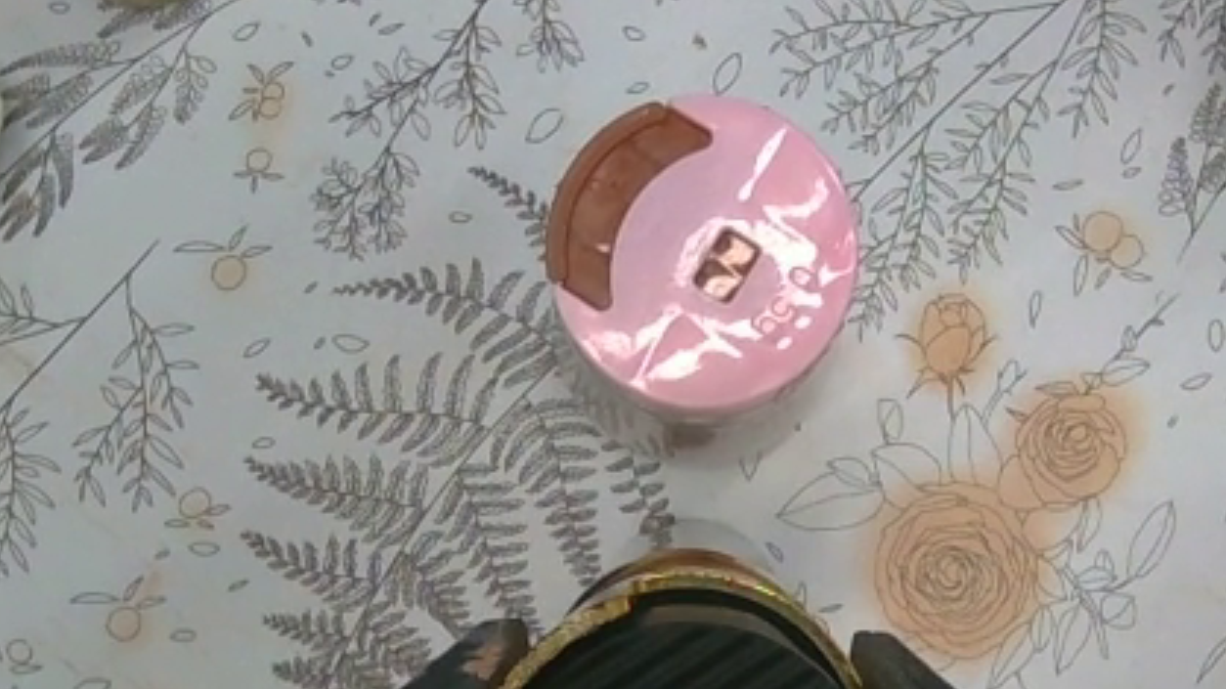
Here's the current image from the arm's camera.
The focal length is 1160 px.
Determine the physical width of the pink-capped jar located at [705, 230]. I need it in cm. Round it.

About 5 cm

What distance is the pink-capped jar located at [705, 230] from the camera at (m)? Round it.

About 0.17 m

